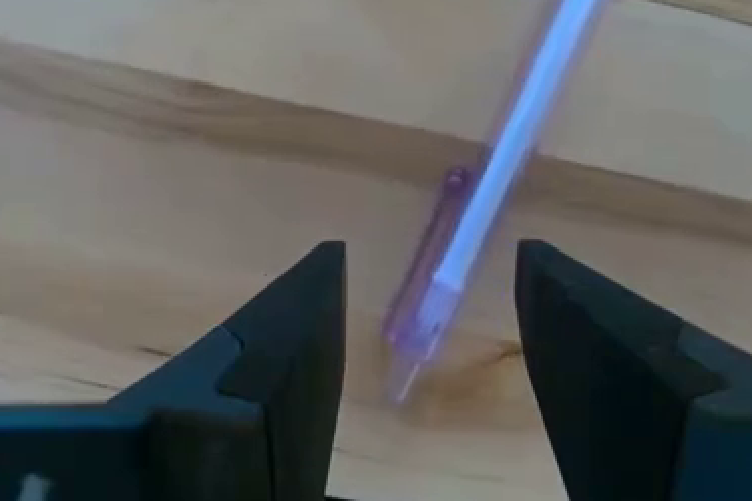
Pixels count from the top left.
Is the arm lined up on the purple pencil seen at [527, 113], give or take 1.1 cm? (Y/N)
N
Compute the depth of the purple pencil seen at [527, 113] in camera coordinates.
~13.8 cm
